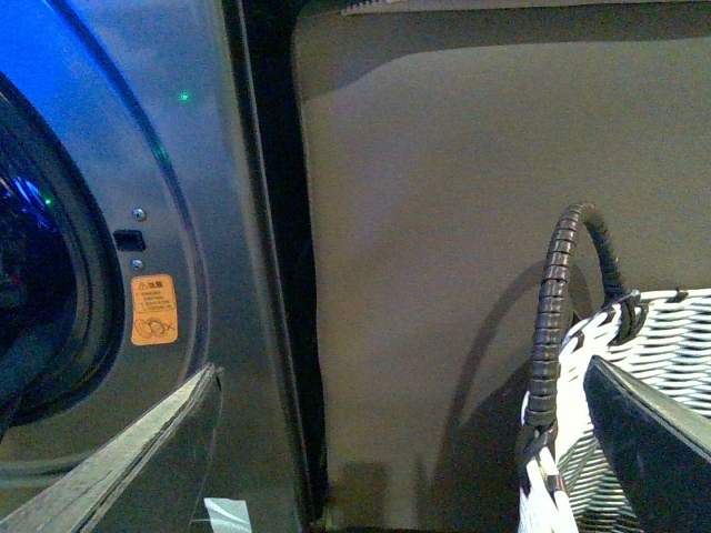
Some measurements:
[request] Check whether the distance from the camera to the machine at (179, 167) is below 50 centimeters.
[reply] Yes
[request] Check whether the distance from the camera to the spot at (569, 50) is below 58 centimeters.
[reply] Yes
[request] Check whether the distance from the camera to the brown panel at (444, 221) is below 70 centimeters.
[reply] Yes
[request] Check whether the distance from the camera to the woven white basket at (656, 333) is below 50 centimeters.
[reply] Yes
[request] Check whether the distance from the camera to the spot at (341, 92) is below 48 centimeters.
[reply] Yes
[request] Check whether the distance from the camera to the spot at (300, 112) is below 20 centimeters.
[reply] No
